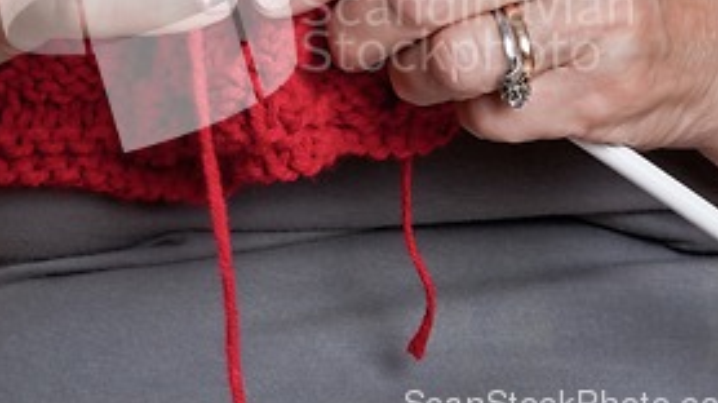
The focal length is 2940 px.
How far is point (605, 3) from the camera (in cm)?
90.2
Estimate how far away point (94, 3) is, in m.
0.87
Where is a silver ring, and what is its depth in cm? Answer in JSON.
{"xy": [515, 55], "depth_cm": 89.2}
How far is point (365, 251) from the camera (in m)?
1.04
